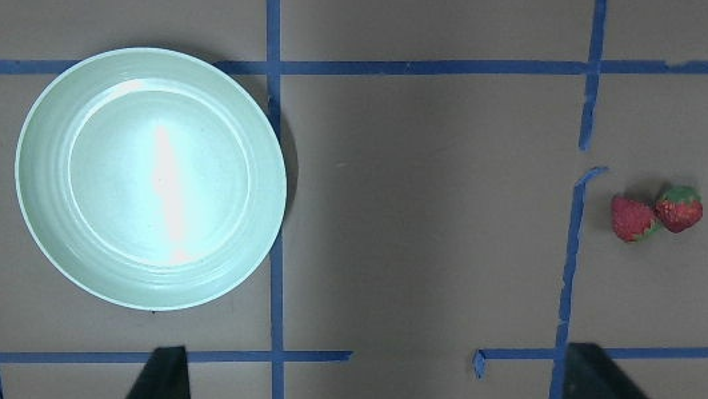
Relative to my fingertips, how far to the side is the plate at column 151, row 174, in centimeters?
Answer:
Left: 15.5 centimeters
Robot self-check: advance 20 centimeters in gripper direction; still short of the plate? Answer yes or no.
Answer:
Yes
